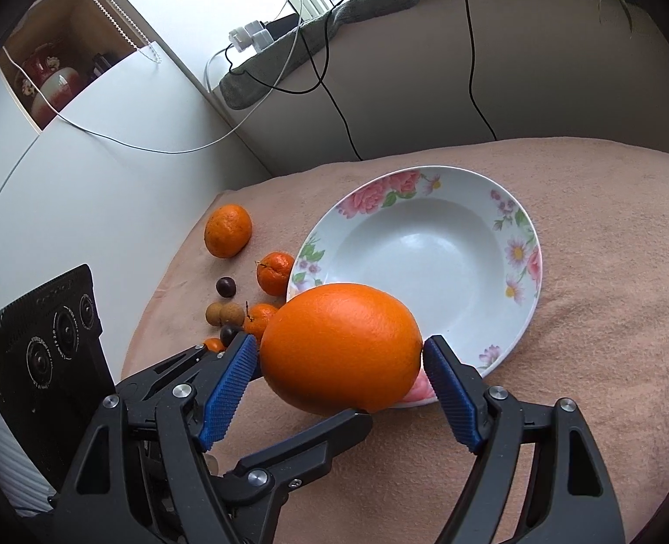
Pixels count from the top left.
Please identify which of the spot at pixel [361, 124] and the spot at pixel [345, 311] is nearest the camera.
=> The spot at pixel [345, 311].
Could you check which is nearer to the camera, the spot at pixel [130, 200] or the spot at pixel [513, 377]?
=> The spot at pixel [513, 377].
Quick check: how far is the spot at pixel [201, 256] from the spot at pixel [278, 112]?
=> 0.305 meters.
I'd like the distance from the camera to the spot at pixel [201, 256].
=> 0.401 meters.
What distance is the spot at pixel [402, 147] from the camera at?
=> 0.419 meters.
Please report the distance between the lens and the spot at pixel [278, 112].
=> 0.441 meters.
